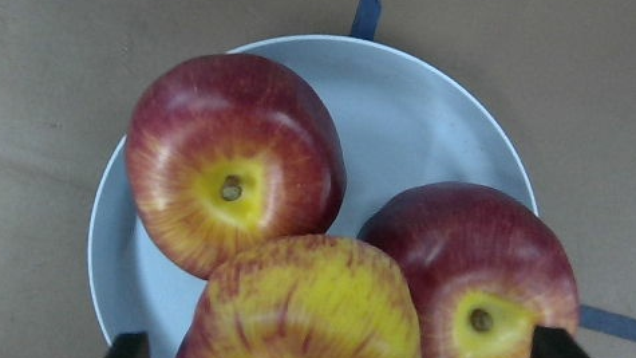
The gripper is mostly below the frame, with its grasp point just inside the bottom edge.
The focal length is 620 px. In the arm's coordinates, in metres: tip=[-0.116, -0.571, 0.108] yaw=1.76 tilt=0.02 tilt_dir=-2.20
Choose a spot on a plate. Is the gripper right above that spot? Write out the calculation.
Plate: pixel (411, 126)
Going straight down, the gripper lands at: (337, 348)
Gap right in the picture ≈ 0.036 m
Gap up in the picture ≈ 0.047 m
Picture right, in the arm's axes = (cos(yaw), sin(yaw)) = (cos(1.76), sin(1.76)) = (-0.188, 0.982)
Picture up, in the arm's axes = (-sin(yaw), cos(yaw)) = (-0.982, -0.188)
Move = gap right × picture right + gap up × picture up = 0.036 × (-0.188, 0.982) + 0.047 × (-0.982, -0.188) = (-0.053, 0.027) m
Goal = tip + move = (-0.116, -0.571) + (-0.053, 0.027) = (-0.169, -0.544) m
Length of the move = √((-0.053)² + 0.027²) = 0.059 m
Lined up (within 0.02 m)? 0.059 ≥ 0.02, so no
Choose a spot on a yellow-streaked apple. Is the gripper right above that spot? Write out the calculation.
Yellow-streaked apple: pixel (297, 350)
Going straight down, the gripper lands at: (337, 348)
Gap right in the picture ≈ -0.010 m
Gap up in the picture ≈ 0.006 m
Picture right, in the arm's axes = (cos(yaw), sin(yaw)) = (cos(1.76), sin(1.76)) = (-0.188, 0.982)
Picture up, in the arm's axes = (-sin(yaw), cos(yaw)) = (-0.982, -0.188)
Move = gap right × picture right + gap up × picture up = -0.010 × (-0.188, 0.982) + 0.006 × (-0.982, -0.188) = (-0.004, -0.011) m
Goal = tip + move = (-0.116, -0.571) + (-0.004, -0.011) = (-0.120, -0.582) m
Length of the move = √((-0.004)² + (-0.011)²) = 0.012 m
Lined up (within 0.02 m)? 0.012 < 0.02, so yes
